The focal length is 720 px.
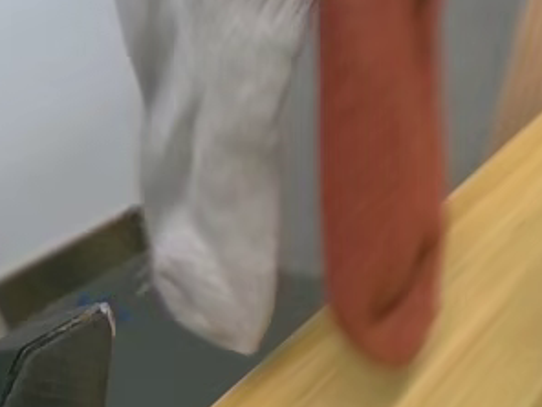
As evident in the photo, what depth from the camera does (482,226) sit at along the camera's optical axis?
0.41 metres

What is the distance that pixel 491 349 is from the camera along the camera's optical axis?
0.34 meters

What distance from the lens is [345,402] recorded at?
1.015 ft

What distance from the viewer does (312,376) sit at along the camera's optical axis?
12.57 inches

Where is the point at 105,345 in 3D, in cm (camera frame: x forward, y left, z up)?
(10.5, 2.4, -2.1)

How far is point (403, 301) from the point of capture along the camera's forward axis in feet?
0.89

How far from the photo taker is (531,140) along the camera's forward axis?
18.47 inches

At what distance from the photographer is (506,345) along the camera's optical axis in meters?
0.34

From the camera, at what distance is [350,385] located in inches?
12.42

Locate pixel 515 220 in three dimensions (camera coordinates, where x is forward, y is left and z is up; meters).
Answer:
(0.410, -0.140, -0.010)

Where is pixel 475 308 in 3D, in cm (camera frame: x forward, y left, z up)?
(35.4, -10.2, -5.3)

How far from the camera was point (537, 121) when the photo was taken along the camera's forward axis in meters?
0.48
